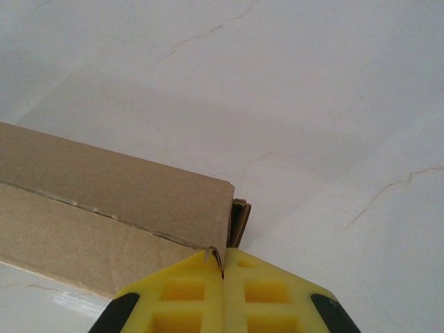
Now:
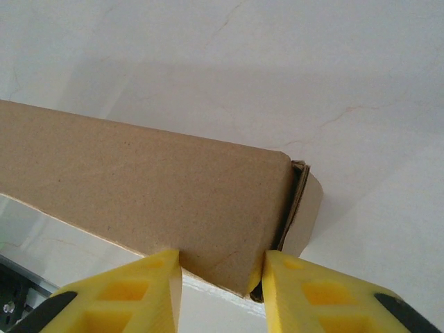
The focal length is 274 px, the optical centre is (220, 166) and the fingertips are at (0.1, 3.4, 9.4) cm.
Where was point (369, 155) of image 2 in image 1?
[281, 194]
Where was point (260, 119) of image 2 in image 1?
[193, 148]
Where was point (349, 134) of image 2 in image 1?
[267, 174]
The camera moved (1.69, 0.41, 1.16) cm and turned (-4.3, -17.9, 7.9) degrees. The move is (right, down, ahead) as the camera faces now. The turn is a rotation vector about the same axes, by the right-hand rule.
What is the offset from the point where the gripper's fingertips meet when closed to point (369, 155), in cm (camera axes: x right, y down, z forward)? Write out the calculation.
In image 1: (281, 194)
Lens distortion: small, but the point shifts too little to triangulate reliably
Depth by eye ≈ 22.7 cm
Right of the camera ≈ 12.5 cm
Down from the camera ≈ -1.0 cm
Offset = (right, down, depth) − fingertips = (12.5, -1.0, 22.7) − (0.1, 3.4, 9.4) = (12.4, -4.4, 13.3) cm
Would closing now pinch that exact spot? no
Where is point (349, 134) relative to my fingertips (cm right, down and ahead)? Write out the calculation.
In image 1: (267, 174)
Lens distortion: small, but the point shifts too little to triangulate reliably
Depth by eye ≈ 23.5 cm
Right of the camera = (x − centre x) × depth / focal length = (349 − 220) × 23.5 / 274 = 11.1 cm
Down from the camera = (y − centre y) × depth / focal length = (134 − 166) × 23.5 / 274 = -2.7 cm
Offset = (right, down, depth) − fingertips = (11.1, -2.7, 23.5) − (0.1, 3.4, 9.4) = (11.0, -6.1, 14.1) cm
Would closing now pinch that exact spot? no
